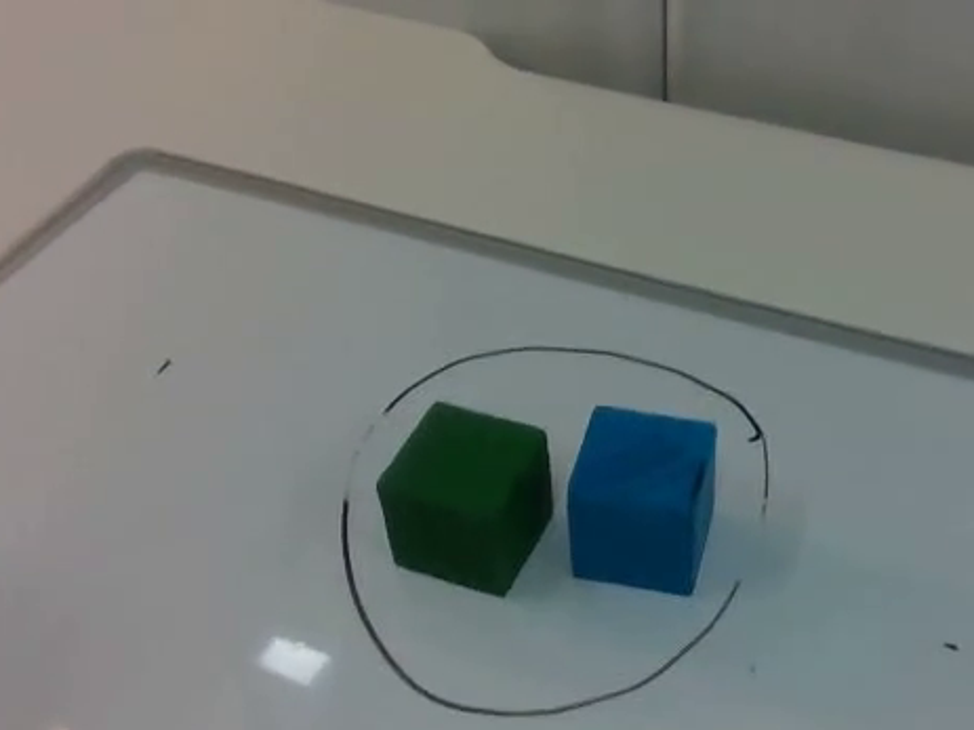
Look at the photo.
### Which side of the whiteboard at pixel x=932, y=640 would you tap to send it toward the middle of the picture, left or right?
Right.

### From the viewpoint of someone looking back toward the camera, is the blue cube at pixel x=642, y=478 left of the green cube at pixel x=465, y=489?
Yes.

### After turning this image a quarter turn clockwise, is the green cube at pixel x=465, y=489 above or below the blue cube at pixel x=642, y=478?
Above.

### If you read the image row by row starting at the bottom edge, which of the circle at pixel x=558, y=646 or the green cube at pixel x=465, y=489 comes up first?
The circle.

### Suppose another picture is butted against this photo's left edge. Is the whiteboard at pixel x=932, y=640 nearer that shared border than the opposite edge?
No.

